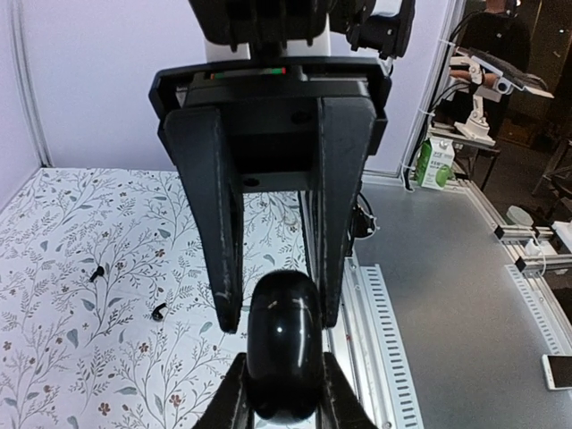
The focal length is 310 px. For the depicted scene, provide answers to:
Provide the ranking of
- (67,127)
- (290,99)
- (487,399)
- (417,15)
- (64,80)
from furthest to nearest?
(67,127) → (64,80) → (417,15) → (487,399) → (290,99)

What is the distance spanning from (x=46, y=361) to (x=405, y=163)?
0.876m

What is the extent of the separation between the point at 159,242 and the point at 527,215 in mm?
2278

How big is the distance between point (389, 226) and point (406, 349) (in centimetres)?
28.8

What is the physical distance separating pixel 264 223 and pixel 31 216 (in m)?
0.523

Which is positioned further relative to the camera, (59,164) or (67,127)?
(59,164)

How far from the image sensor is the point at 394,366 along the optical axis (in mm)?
377

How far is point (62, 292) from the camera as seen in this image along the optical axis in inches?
15.62

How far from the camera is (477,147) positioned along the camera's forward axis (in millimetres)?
1121

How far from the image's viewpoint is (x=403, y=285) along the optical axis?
500 millimetres

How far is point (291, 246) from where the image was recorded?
1.808ft

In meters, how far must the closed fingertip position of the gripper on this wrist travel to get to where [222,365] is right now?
0.318

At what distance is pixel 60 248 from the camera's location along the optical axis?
0.464 meters

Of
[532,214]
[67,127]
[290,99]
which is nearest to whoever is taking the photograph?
[290,99]

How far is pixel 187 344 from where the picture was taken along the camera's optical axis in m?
0.377

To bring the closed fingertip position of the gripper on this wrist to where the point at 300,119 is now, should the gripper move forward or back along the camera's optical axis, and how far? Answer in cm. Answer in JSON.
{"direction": "forward", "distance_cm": 2.3}

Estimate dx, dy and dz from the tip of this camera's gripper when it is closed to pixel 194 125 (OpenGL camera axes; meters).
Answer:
(-0.032, 0.082, -0.008)

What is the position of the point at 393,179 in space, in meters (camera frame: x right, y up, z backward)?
(0.298, 0.085, -0.785)

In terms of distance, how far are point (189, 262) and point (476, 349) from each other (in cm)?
50.8

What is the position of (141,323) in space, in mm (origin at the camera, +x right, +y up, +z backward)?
(-205, -163, -389)

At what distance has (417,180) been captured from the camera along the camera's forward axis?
772 mm

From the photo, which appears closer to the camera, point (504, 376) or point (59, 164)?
point (504, 376)

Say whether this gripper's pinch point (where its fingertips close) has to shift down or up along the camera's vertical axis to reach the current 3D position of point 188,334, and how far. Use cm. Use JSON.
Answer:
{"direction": "down", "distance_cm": 12.2}

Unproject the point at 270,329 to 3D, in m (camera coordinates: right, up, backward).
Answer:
(-0.003, -0.031, -0.075)

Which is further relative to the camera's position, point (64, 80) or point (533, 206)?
point (533, 206)

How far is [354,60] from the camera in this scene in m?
0.116

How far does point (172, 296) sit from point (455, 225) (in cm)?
63.0
